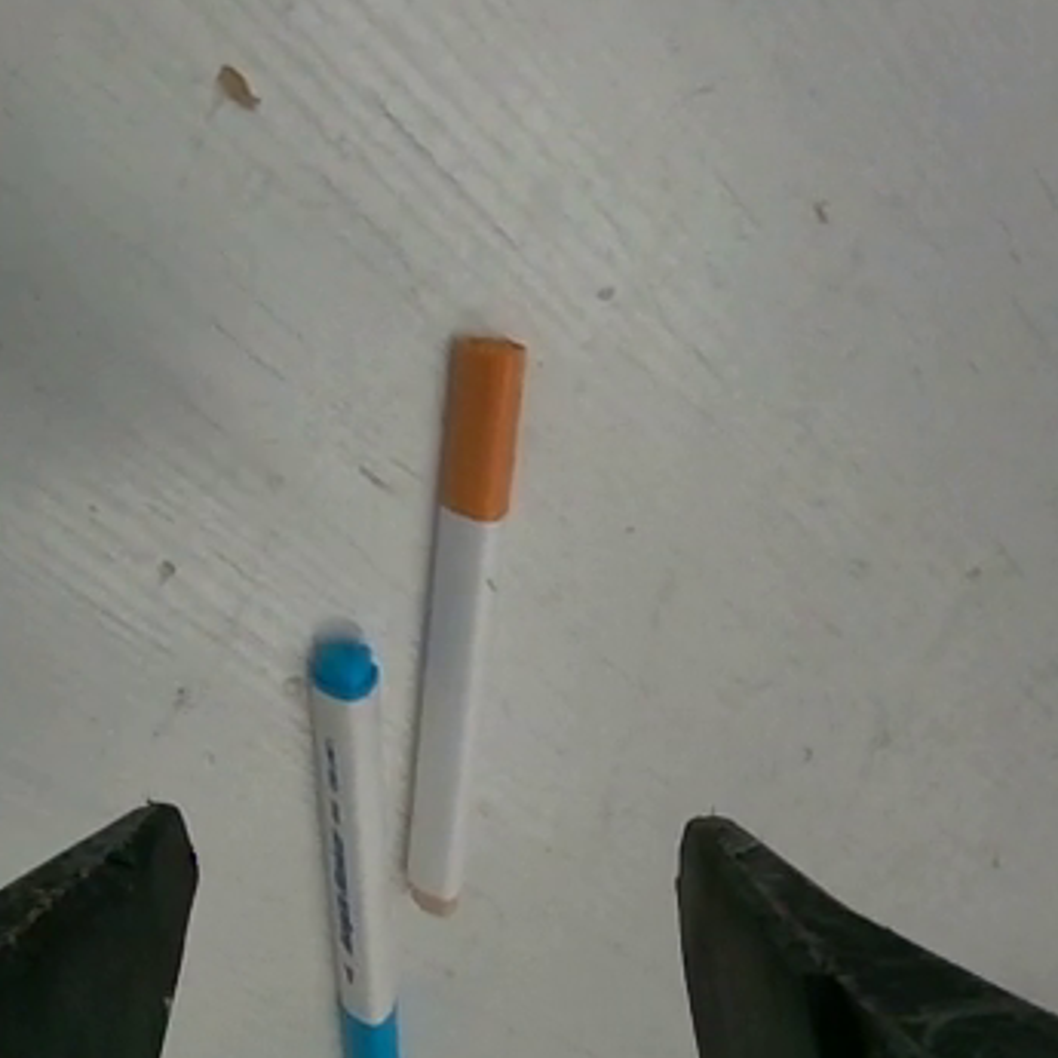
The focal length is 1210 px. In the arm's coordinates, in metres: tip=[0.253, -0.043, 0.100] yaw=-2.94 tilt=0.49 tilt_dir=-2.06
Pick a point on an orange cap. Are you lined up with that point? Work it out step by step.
Orange cap: at (483, 387)
Where the gripper would land: (291, 570)
Offset right in the picture ≈ 0.034 m
Offset up in the picture ≈ 0.034 m
Picture right, in the arm's axes = (cos(yaw), sin(yaw)) = (cos(-2.94), sin(-2.94)) = (-0.980, -0.200)
Picture up, in the arm's axes = (-sin(yaw), cos(yaw)) = (0.200, -0.980)
Move = offset right * picture right + offset up * picture up = 0.034 * (-0.980, -0.200) + 0.034 * (0.200, -0.980) = (-0.027, -0.040) m
Target = tip + move = (0.253, -0.043) + (-0.027, -0.040) = (0.226, -0.083) m
Length of the move = sqrt((-0.027)^2 + (-0.040)^2) = 0.048 m
Lined up (within 0.02 m)? 0.048 >= 0.02, so no
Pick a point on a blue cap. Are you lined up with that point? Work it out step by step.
Blue cap: at (366, 1044)
Where the gripper would land: (291, 570)
Offset right in the picture ≈ 0.008 m
Offset up in the picture ≈ -0.117 m
Picture right, in the arm's axes = (cos(yaw), sin(yaw)) = (cos(-2.94), sin(-2.94)) = (-0.980, -0.200)
Picture up, in the arm's axes = (-sin(yaw), cos(yaw)) = (0.200, -0.980)
Move = offset right * picture right + offset up * picture up = 0.008 * (-0.980, -0.200) + (-0.117) * (0.200, -0.980) = (-0.031, 0.113) m
Target = tip + move = (0.253, -0.043) + (-0.031, 0.113) = (0.222, 0.070) m
Length of the move = sqrt((-0.031)^2 + 0.113^2) = 0.117 m
Lined up (within 0.02 m)? 0.117 >= 0.02, so no
